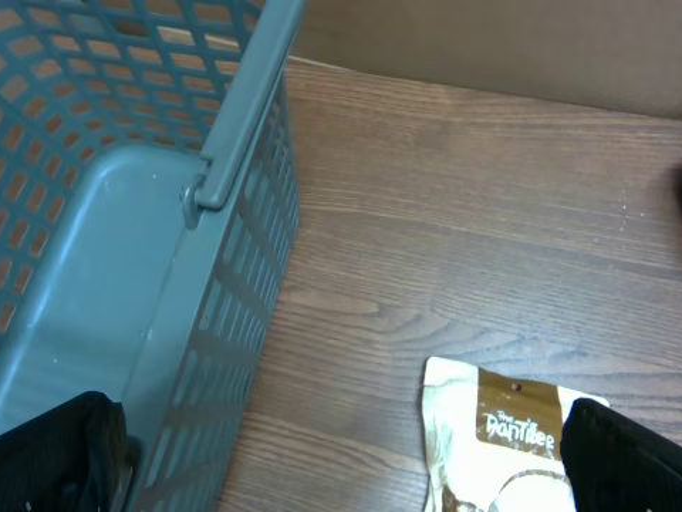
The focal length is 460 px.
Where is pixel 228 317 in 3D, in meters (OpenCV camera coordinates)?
(-0.064, 0.035, 0.260)

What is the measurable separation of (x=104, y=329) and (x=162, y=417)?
1.038 ft

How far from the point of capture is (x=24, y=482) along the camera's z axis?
0.226 ft

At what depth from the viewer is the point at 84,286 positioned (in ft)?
1.422

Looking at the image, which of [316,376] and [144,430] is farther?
[316,376]

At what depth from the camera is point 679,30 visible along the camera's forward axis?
38.3cm

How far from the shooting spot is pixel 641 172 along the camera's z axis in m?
0.455

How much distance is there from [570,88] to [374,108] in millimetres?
200

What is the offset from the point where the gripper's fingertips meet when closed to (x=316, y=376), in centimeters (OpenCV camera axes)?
(-2.1, 7.5, 32.3)

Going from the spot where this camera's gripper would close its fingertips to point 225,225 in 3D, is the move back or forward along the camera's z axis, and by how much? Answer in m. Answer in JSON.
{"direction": "forward", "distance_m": 0.077}

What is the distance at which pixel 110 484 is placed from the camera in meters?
0.093

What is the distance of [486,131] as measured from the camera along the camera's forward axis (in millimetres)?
482

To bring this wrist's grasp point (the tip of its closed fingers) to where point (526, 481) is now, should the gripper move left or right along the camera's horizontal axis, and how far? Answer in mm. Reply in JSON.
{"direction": "right", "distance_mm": 143}

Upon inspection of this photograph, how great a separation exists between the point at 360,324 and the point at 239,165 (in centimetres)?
27.3

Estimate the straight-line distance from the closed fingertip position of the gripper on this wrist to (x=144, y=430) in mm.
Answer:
84

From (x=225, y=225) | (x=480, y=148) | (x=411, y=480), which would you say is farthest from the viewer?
(x=480, y=148)

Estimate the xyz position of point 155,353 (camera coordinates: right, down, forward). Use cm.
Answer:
(-6.3, 3.3, 15.5)

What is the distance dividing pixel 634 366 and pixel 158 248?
44.7cm

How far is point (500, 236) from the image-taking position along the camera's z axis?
1.461ft

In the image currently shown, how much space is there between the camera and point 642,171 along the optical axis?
0.455 m

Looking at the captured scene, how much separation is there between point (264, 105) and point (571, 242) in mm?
353

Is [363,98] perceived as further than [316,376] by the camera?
Yes

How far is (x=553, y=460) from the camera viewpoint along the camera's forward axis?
0.354 m

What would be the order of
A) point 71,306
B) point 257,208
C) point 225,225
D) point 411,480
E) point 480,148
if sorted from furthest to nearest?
point 480,148 > point 71,306 > point 411,480 > point 257,208 > point 225,225

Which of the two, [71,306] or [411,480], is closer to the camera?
[411,480]

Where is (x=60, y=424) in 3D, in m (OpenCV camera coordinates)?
(-0.048, 0.029, 0.078)

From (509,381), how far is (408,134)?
10.40 inches
